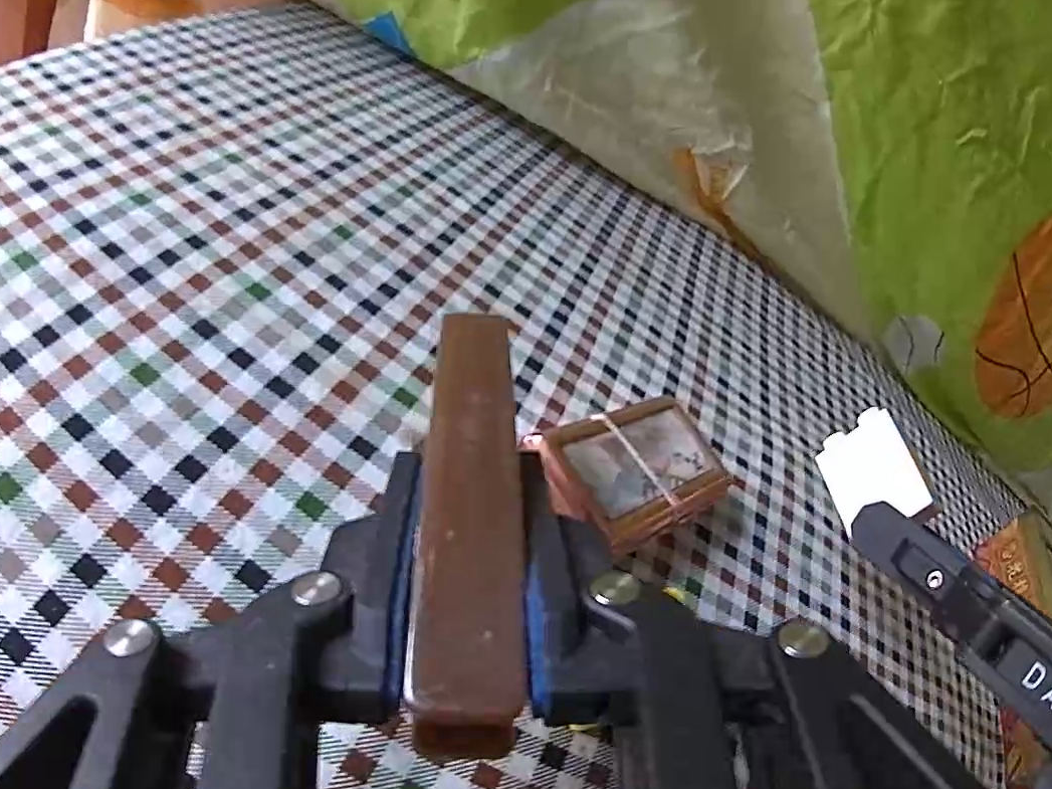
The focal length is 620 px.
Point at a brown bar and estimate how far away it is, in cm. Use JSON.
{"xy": [464, 656], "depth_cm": 7.0}
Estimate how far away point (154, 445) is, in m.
0.13
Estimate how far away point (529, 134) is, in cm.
37.2
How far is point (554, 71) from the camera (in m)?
0.34
